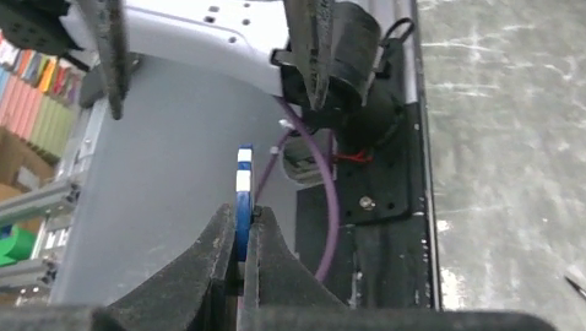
Operator: Guess how far pixel (228, 146) is from the lens. (Unit: centimetres)
Robot: 62.8
Operator: Which sits further from the lens, pixel (217, 259) or pixel (394, 266)?
Robot: pixel (394, 266)
Operator: What's the camera depth reading for pixel (424, 193) (centimetres)?
Robot: 46.2
Operator: Find the depth of pixel (423, 264). (Unit: centimetres)
Robot: 43.3
